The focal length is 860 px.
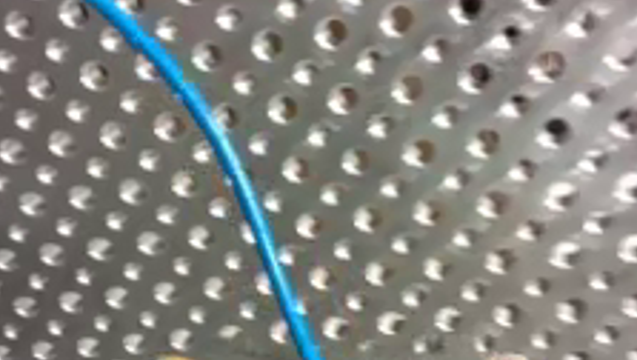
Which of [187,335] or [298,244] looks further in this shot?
[187,335]

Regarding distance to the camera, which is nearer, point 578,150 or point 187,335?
point 578,150

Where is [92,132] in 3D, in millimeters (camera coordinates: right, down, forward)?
(-75, -15, 291)

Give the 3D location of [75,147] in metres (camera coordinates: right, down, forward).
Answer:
(-0.082, -0.011, 0.296)

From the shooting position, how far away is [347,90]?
0.268 metres

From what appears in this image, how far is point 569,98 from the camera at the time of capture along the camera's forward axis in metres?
0.248

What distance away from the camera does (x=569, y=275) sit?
0.267m

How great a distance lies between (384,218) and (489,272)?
38mm

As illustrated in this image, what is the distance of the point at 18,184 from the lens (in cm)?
30.6

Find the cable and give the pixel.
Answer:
(221, 144)

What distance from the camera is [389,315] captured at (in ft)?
0.958

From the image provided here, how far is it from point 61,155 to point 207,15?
7.5 cm

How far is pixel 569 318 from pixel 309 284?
0.285 ft

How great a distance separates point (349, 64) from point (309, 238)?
6.0 cm

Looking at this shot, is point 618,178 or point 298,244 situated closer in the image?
point 618,178

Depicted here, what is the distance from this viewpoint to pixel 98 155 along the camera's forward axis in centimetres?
29.4

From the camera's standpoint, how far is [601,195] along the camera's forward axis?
256mm

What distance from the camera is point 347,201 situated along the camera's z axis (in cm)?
27.7
